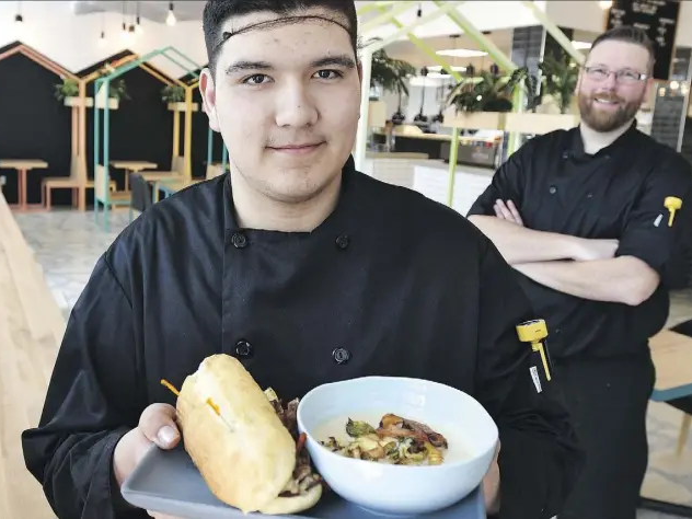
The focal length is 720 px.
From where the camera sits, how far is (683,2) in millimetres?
7593

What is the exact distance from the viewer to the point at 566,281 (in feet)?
7.31

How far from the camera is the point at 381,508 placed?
30.3 inches

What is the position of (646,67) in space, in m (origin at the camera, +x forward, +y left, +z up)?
(2.29, -0.97, 0.62)

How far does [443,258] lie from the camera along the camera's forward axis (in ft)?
3.85

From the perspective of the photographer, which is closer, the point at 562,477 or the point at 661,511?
the point at 562,477

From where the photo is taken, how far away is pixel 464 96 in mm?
3640

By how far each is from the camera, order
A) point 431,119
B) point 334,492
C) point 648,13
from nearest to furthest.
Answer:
1. point 334,492
2. point 648,13
3. point 431,119

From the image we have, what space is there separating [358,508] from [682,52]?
838cm

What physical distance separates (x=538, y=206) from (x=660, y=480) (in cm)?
190

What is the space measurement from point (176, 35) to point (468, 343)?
11.8 m

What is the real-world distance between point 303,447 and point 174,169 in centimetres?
1153

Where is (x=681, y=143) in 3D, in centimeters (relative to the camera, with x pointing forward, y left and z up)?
(786, -373, 128)

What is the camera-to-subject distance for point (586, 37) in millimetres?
7434

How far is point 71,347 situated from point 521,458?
708 mm

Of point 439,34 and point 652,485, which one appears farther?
point 439,34

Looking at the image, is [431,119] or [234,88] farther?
[431,119]

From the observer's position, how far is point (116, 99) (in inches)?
420

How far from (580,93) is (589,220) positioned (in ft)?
1.38

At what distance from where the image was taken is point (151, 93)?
11738mm

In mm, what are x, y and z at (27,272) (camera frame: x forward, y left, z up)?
(2971, 1308, -52)

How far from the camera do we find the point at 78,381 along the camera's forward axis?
108 centimetres

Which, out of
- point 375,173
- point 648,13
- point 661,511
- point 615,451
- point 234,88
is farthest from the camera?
point 648,13
